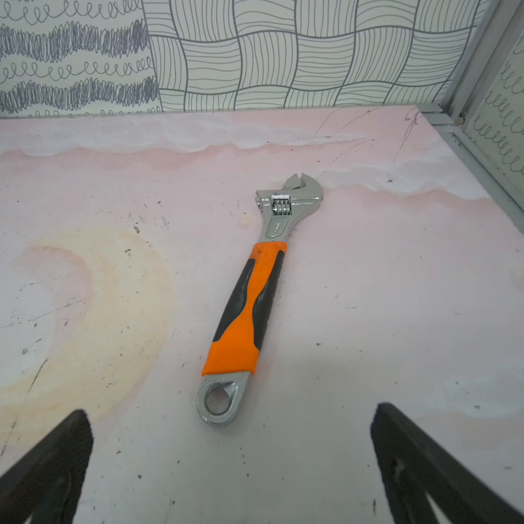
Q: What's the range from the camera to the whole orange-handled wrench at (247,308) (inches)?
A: 7.0
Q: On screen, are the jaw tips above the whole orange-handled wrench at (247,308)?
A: no
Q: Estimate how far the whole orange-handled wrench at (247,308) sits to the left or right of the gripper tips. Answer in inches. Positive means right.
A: +0.4
